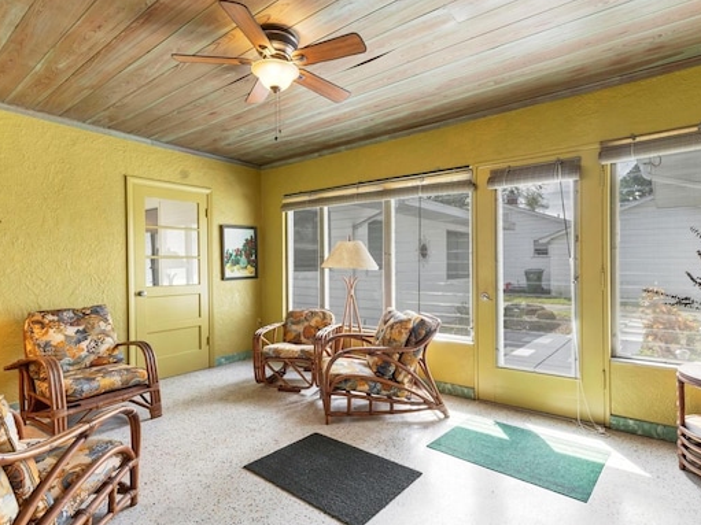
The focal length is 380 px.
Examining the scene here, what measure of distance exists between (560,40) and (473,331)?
89.4 inches

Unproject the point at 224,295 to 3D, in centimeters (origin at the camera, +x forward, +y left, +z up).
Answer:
(473, 161, -42)

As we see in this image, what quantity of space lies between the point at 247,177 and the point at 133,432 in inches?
147

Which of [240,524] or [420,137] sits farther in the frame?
[420,137]

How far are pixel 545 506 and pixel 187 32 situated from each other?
322 cm

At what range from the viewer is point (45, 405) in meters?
2.70

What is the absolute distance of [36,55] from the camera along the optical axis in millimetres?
2386

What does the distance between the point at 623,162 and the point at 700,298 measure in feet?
3.50

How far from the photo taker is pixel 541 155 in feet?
10.2

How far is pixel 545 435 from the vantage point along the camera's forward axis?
2.71 metres

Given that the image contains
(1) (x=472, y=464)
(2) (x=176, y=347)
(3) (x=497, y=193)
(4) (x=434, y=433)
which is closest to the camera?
(1) (x=472, y=464)

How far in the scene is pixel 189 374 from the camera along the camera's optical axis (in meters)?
4.24

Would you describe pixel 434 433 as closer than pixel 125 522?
No

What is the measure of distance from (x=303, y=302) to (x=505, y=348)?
2.51m

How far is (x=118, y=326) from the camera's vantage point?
3805 mm

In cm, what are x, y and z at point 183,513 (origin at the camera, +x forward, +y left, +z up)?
(185, 84, -126)

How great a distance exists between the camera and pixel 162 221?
13.7ft

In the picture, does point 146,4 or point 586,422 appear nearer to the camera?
point 146,4

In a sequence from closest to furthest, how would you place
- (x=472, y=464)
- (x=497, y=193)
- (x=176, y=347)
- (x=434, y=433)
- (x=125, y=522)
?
(x=125, y=522)
(x=472, y=464)
(x=434, y=433)
(x=497, y=193)
(x=176, y=347)

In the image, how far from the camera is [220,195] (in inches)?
185

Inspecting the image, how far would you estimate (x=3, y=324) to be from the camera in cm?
312

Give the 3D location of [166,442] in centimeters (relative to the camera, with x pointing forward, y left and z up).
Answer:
(262, 131, -127)

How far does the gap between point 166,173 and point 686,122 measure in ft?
15.1
